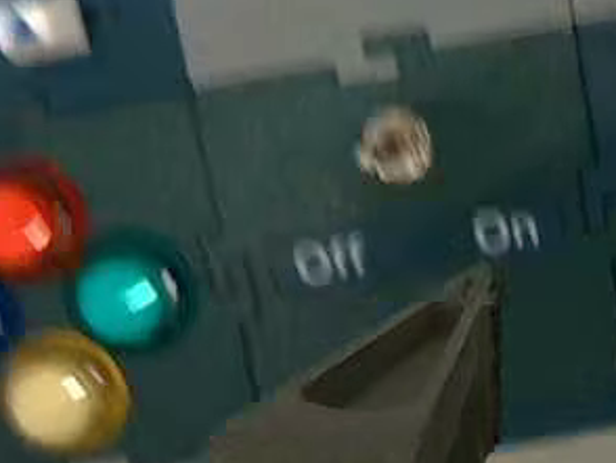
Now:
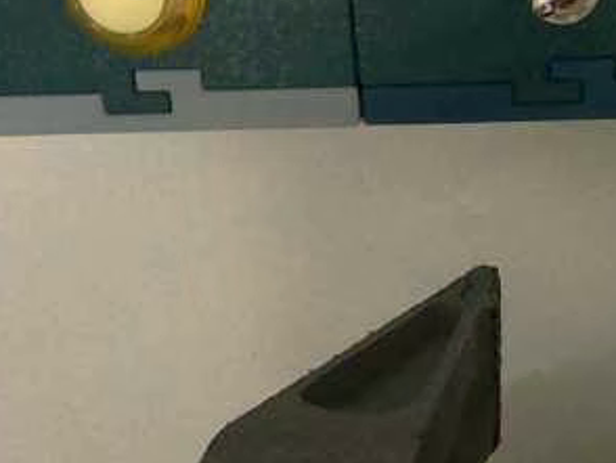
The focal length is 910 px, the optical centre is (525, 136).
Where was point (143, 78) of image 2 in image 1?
out of view
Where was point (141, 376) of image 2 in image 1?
out of view
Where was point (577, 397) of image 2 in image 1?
out of view
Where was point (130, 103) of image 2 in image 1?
out of view
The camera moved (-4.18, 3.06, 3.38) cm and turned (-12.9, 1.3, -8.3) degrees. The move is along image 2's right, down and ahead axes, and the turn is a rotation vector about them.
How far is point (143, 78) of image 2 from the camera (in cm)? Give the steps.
Match in image 1: out of view, so can't triangulate
Depth by eye ≈ 21.7 cm
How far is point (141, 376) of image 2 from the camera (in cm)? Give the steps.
Match in image 1: out of view, so can't triangulate
Depth by eye ≈ 34.8 cm
